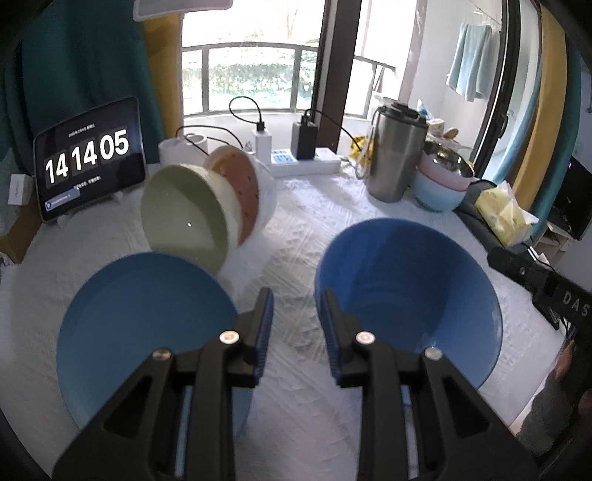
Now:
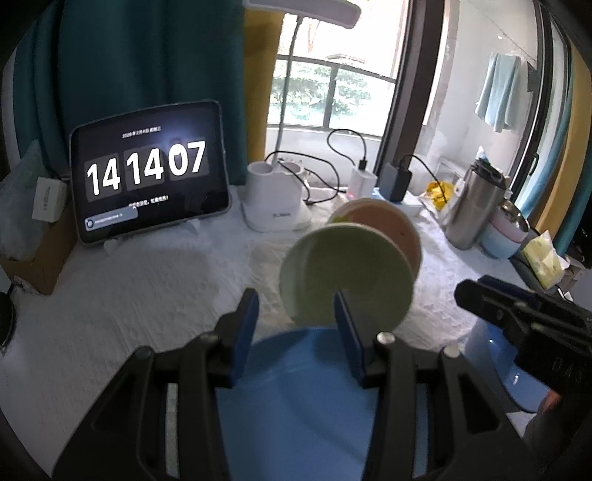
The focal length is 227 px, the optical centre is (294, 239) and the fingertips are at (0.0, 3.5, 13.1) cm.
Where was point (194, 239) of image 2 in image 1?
[116, 207]
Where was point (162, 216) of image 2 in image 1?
[98, 193]
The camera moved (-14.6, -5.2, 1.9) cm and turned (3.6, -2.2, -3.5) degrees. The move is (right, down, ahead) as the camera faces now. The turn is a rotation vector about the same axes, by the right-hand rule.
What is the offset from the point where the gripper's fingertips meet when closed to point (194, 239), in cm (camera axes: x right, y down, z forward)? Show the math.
Same point in image 1: (116, 207)
Lens distortion: too large to triangulate
Depth: about 28.9 cm
Right of the camera: about -13.7 cm
Down from the camera: about 0.1 cm
From the fingertips = (right, down, depth) - fingertips = (-13.7, 0.1, 28.9) - (0.0, 3.5, 13.1) = (-13.7, -3.4, 15.8) cm
Between the fingers? no
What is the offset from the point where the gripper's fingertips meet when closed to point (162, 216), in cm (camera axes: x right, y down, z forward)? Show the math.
Same point in image 1: (98, 193)
Lens distortion: too large to triangulate
Depth: about 28.1 cm
Right of the camera: about -18.7 cm
Down from the camera: about -3.2 cm
From the fingertips = (right, down, depth) - fingertips = (-18.7, -3.2, 28.1) - (0.0, 3.5, 13.1) = (-18.7, -6.7, 15.0) cm
Between the fingers? no
